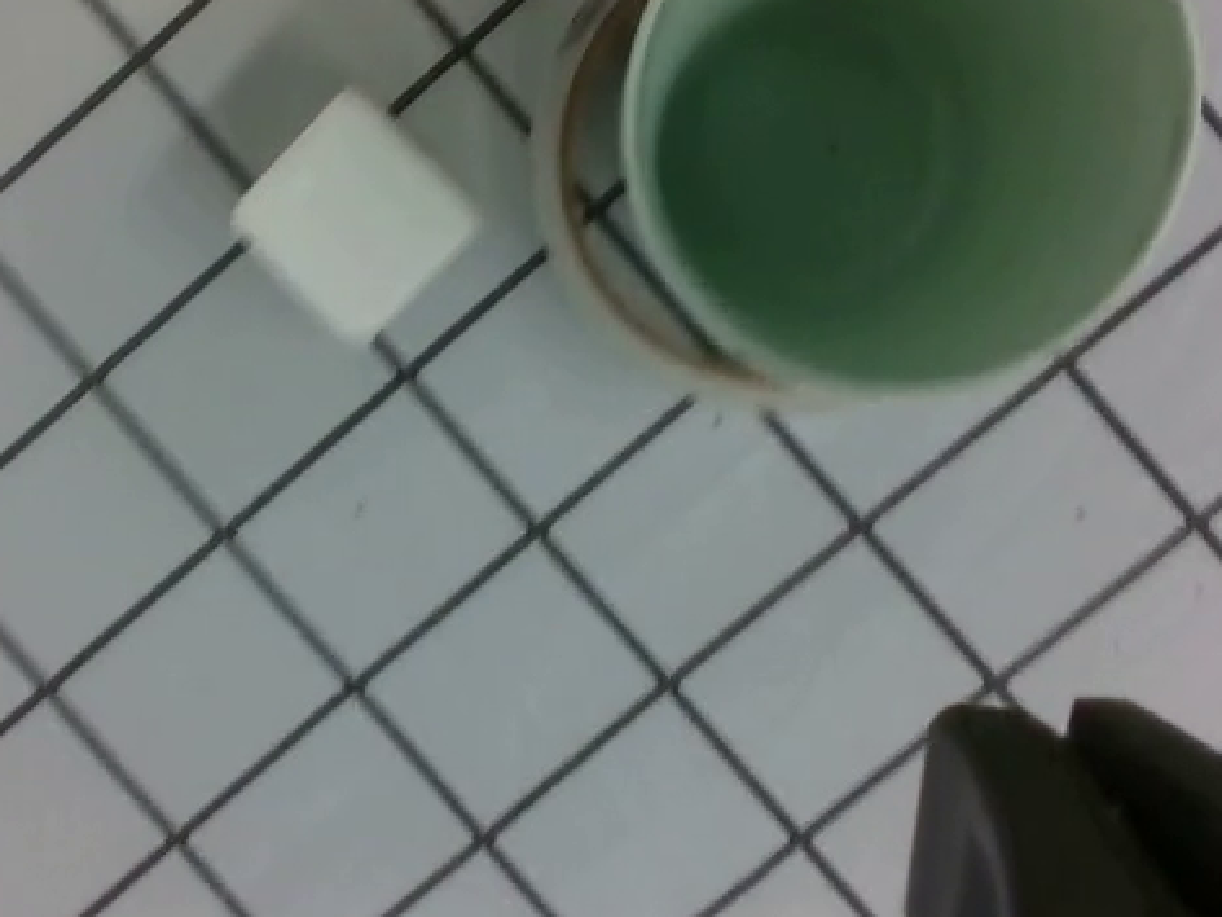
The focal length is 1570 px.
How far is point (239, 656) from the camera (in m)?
0.321
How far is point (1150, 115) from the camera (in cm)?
24.5
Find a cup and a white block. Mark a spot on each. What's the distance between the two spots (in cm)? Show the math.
Cup: at (912, 84), depth ≈ 30.4 cm
White block: at (353, 218), depth ≈ 28.8 cm
Difference across the image ≈ 11.0 cm
Depth difference = 30.4 - 28.8 = 1.6 cm
Distance = √(difference across the image² + depth difference²) = √(11.0² + 1.6²) = 11.1 cm
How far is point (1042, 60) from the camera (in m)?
0.270
